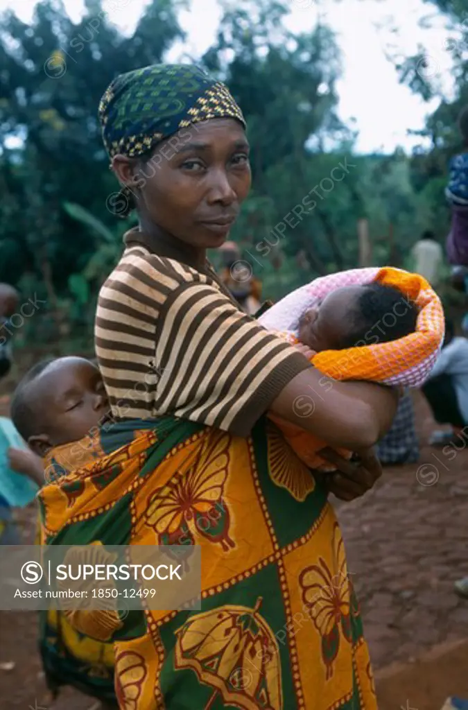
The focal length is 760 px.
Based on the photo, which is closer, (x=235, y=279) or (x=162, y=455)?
(x=162, y=455)

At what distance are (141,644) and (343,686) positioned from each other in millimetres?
456

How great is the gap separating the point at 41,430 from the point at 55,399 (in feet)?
0.37

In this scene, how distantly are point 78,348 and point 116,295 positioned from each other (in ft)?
39.5

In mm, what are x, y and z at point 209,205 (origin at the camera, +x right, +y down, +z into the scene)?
(-50, -299, 1529)

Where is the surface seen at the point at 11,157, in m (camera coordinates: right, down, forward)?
(-4.05, -3.60, 13.90)

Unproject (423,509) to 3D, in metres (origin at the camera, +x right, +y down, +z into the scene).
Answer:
(1.31, 1.07, 5.29)

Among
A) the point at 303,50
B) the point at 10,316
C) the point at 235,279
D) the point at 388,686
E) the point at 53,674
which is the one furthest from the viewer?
the point at 303,50

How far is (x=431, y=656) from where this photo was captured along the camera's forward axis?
3.08 metres

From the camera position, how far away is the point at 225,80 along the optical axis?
13844mm

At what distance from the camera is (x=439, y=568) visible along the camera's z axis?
169 inches

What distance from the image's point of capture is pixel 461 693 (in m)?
2.86

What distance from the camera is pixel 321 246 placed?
14711 mm

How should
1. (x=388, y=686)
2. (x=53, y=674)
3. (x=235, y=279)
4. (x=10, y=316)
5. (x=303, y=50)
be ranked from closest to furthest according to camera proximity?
(x=53, y=674) < (x=388, y=686) < (x=10, y=316) < (x=235, y=279) < (x=303, y=50)

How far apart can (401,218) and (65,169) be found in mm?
6918

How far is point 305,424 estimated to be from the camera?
1387 mm

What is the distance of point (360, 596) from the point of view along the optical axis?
4.07 m

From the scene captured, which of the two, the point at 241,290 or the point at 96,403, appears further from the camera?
the point at 241,290

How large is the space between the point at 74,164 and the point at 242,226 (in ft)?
11.3

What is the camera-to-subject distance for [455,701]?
102 inches

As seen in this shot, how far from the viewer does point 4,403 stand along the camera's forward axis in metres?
10.3

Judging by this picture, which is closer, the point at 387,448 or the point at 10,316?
the point at 10,316

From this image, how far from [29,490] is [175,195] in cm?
264
